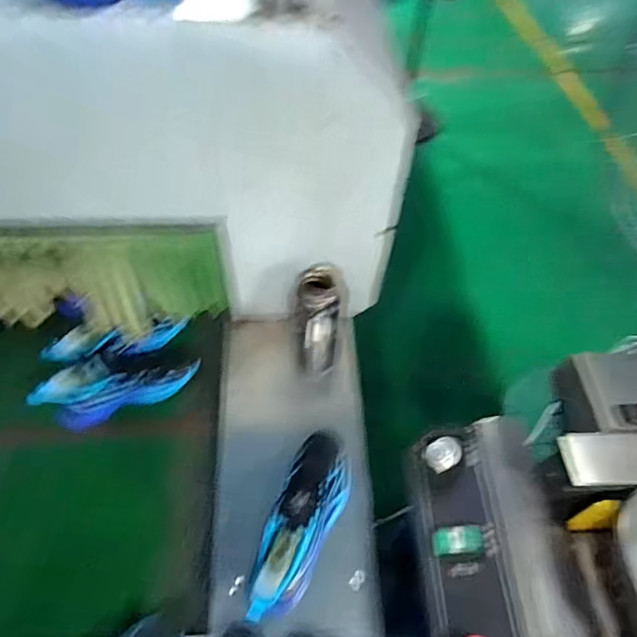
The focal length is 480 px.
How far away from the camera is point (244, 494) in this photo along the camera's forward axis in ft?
2.50

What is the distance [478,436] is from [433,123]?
6.633 feet

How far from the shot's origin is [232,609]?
0.67 meters

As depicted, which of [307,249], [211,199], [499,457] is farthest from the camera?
[307,249]

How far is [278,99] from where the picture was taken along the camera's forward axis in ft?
1.90

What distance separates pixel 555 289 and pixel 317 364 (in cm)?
172.1

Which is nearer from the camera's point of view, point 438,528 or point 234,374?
point 438,528

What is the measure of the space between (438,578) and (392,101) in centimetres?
58.4

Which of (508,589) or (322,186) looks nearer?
(508,589)

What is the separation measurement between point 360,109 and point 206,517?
630mm

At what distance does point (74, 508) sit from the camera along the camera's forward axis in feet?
2.91

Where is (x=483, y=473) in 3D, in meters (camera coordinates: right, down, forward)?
(0.216, 0.204, 0.626)

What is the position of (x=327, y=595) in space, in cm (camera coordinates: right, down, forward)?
(1.3, 40.3, 69.2)

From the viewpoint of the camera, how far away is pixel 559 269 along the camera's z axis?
7.023 ft

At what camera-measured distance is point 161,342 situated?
894 mm

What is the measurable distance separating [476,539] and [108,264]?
0.69 metres

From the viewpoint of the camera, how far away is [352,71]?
549 mm

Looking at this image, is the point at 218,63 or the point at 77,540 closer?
the point at 218,63

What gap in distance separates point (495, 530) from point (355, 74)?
57.2 centimetres

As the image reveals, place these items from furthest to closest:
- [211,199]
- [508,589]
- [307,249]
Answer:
[307,249] > [211,199] > [508,589]

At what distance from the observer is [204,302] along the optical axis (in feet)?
3.00

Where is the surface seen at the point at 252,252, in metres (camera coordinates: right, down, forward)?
(-0.113, -0.113, 0.819)

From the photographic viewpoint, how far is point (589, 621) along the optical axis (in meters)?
0.53
